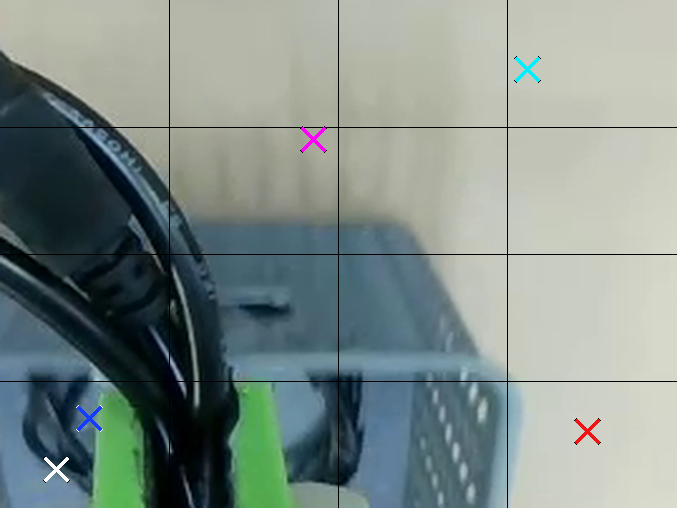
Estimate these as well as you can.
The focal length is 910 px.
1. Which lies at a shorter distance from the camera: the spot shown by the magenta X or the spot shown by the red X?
The spot shown by the magenta X sits closer.
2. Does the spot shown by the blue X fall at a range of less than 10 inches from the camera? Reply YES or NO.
NO
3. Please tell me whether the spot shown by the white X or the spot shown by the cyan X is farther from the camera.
I think the spot shown by the white X.
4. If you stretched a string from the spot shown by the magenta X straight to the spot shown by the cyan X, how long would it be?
Straight line: 3.6 inches.
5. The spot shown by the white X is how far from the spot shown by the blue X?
About 1.3 inches, straight-line.
